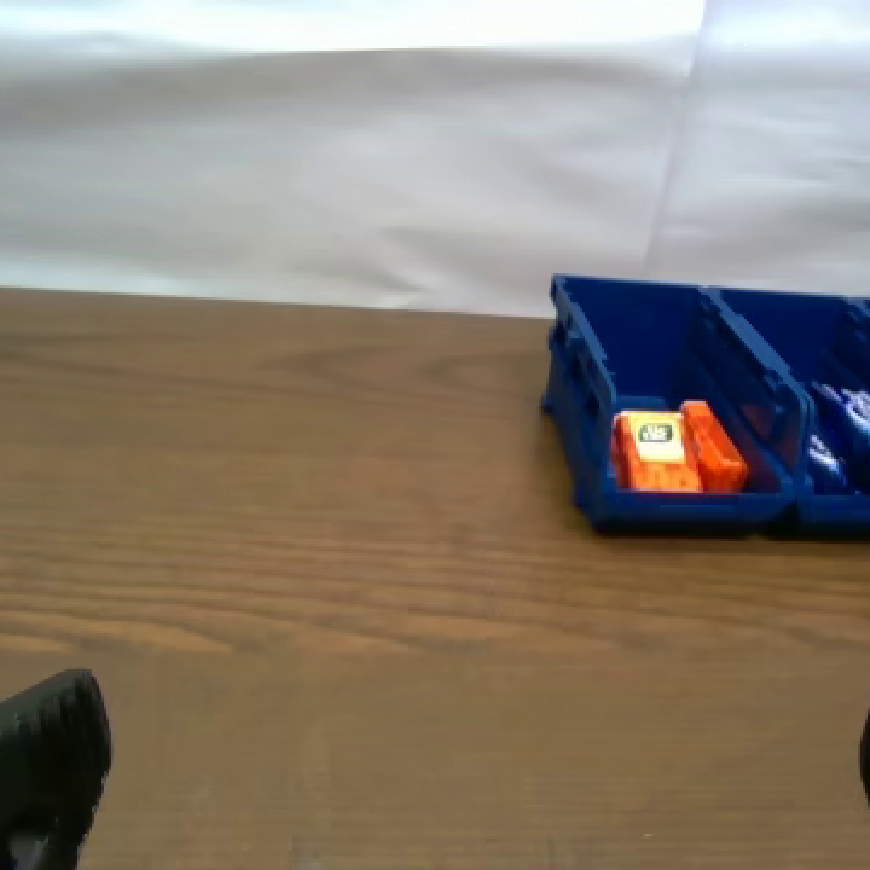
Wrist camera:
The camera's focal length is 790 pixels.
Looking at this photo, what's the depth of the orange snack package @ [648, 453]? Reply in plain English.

Around 40.8 centimetres.

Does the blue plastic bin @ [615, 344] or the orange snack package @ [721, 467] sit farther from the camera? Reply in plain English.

The blue plastic bin is further away.

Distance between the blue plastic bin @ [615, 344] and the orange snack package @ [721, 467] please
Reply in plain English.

roughly 13.5 centimetres

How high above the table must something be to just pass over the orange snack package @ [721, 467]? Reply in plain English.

Its top is 4.1 centimetres up.

